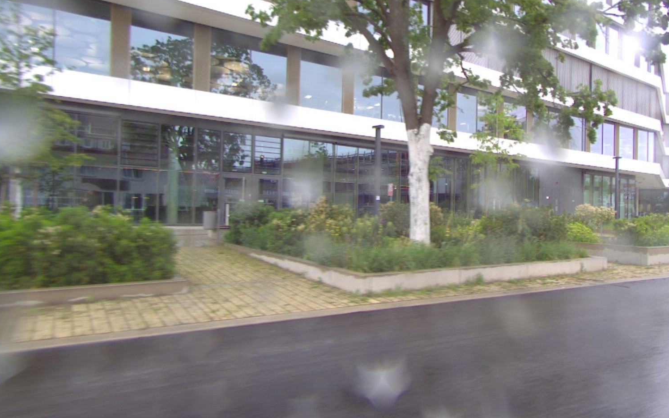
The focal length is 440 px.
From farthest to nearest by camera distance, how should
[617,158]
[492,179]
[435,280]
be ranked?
[617,158], [492,179], [435,280]

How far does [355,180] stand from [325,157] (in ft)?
30.8

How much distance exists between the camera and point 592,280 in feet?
27.3

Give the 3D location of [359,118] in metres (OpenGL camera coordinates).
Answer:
(1.47, 5.02, -25.26)

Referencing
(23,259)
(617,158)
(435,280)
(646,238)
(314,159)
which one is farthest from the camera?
(617,158)

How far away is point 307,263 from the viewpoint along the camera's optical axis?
8.53 m

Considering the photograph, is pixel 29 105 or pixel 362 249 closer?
pixel 362 249

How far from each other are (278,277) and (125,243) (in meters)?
2.58

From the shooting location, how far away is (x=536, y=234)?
419 inches

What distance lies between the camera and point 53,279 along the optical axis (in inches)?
267

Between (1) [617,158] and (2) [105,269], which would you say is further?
(1) [617,158]

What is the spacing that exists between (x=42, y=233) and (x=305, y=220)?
618cm

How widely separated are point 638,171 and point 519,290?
150 ft

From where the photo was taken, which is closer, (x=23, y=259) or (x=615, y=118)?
(x=23, y=259)

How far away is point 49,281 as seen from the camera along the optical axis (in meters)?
6.71

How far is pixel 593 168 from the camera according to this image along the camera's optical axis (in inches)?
1562

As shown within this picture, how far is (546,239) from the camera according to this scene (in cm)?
986

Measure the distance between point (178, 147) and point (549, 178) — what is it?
3023 cm

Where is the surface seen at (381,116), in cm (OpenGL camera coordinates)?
(280, 528, -2587)

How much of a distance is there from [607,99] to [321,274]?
8.42 metres

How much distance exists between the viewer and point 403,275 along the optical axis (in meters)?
7.43

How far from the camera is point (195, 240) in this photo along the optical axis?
541 inches

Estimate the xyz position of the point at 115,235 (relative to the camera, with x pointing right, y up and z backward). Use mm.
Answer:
(-3346, -388, -7085)
